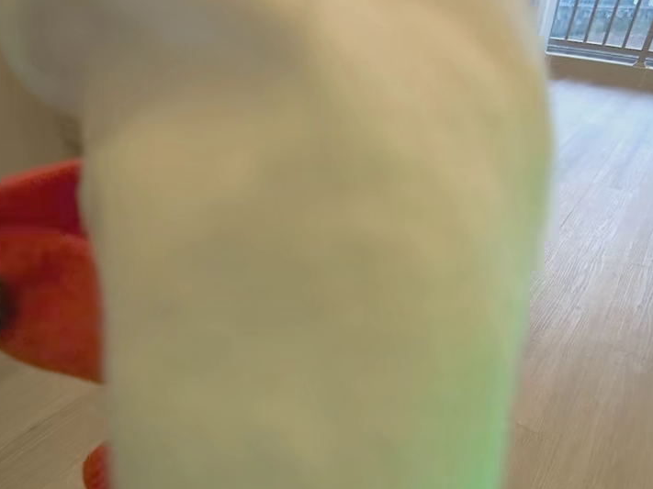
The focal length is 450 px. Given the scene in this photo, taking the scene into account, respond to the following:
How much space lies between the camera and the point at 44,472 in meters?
0.59

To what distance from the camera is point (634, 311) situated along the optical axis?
101.4 cm

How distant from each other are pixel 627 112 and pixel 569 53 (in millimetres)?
1075

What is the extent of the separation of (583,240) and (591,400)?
24.66 inches

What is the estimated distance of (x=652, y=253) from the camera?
4.070ft

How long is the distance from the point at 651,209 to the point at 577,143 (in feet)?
2.10

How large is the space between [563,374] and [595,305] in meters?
0.27

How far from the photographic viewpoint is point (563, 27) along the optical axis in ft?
11.46

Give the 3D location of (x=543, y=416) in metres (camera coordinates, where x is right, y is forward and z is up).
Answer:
(0.351, 0.743, -0.280)

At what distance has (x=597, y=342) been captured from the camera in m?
0.91

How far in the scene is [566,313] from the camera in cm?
99.3

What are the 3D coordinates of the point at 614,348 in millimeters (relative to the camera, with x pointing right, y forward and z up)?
(559, 905, -203)

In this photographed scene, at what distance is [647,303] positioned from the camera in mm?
1042

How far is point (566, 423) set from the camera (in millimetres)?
733

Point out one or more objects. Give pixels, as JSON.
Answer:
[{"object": "white fabric", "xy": [305, 315]}]
